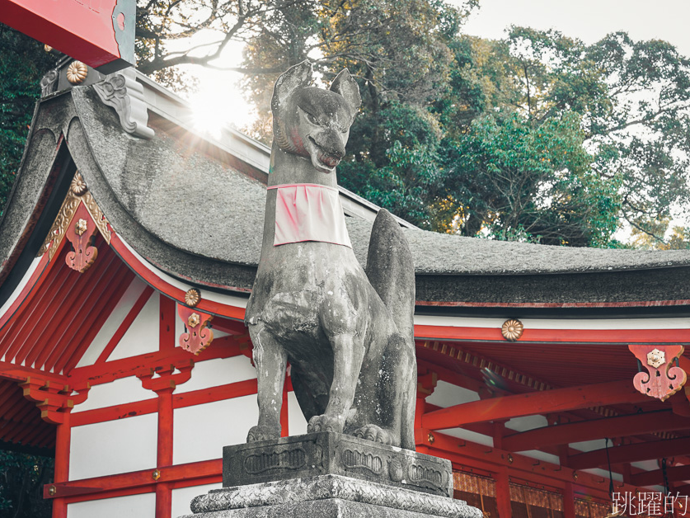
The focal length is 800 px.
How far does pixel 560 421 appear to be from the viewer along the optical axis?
29.2 ft

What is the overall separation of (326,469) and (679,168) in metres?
24.4

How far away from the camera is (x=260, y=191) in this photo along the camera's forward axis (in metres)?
8.46

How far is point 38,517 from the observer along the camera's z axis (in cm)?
1236

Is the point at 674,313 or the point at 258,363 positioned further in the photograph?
the point at 674,313

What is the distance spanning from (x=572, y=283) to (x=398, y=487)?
237 centimetres

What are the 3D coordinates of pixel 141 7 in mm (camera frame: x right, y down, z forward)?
(-4178, -5151, 16490)

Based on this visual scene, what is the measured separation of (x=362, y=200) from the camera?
1061 cm

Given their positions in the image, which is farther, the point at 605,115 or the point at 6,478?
the point at 605,115

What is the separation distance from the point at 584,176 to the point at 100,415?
45.3 feet

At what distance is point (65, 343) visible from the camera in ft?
28.2

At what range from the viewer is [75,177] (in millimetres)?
7589

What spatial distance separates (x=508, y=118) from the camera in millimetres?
19887

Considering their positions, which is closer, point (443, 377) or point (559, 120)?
point (443, 377)

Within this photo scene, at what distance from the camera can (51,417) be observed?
8.60 metres

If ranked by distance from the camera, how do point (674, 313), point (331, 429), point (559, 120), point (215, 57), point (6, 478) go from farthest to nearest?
1. point (559, 120)
2. point (215, 57)
3. point (6, 478)
4. point (674, 313)
5. point (331, 429)

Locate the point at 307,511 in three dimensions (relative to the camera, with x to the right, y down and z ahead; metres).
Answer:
(-0.14, 0.95, 3.02)

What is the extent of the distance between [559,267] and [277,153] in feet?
7.71

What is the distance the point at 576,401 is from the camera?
623cm

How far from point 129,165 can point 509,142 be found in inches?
488

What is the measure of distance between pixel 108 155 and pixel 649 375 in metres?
4.99

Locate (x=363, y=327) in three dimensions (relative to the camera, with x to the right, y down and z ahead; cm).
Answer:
(8, 30, 354)

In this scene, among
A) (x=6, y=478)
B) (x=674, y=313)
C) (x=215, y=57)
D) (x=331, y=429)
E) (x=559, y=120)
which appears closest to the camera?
(x=331, y=429)
